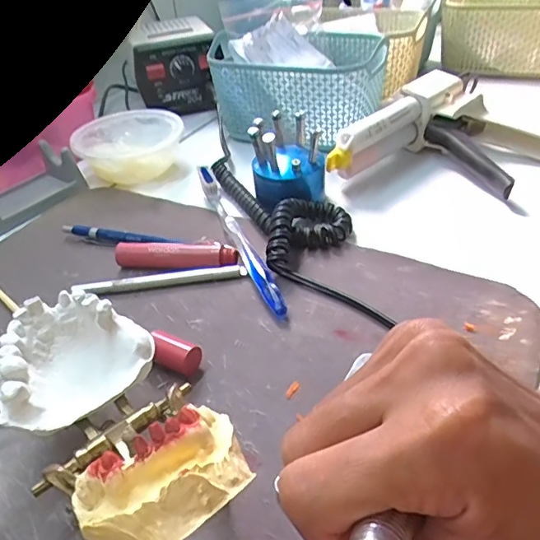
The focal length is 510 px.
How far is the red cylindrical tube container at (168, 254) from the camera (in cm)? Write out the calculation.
Edges: (114, 256), (238, 256)
Physical size ~ 8.8 cm
Size in the image = 238 - 114 = 124 px
Depth = focal length * physical size / size in the image = 510 * 8.8 / 124 = 36.2 cm
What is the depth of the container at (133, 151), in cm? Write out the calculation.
Edges: (70, 148), (184, 125)
Physical size ~ 11.4 cm
Size in the image = sqrt((184 - 70)**2 + (148 - 125)**2) = 116 px
Depth = focal length * physical size / size in the image = 510 * 11.4 / 116 = 50.1 cm
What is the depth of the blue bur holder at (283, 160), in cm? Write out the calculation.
Edges: (272, 112), (272, 210)
Physical size ~ 7.9 cm
Size in the image = 210 - 112 = 98 px
Depth = focal length * physical size / size in the image = 510 * 7.9 / 98 = 41.1 cm
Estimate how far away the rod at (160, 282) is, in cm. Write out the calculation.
Edges: (83, 290), (246, 269)
Physical size ~ 11.3 cm
Size in the image = sqrt((246 - 83)**2 + (290 - 269)**2) = 164 px
Depth = focal length * physical size / size in the image = 510 * 11.3 / 164 = 35.1 cm
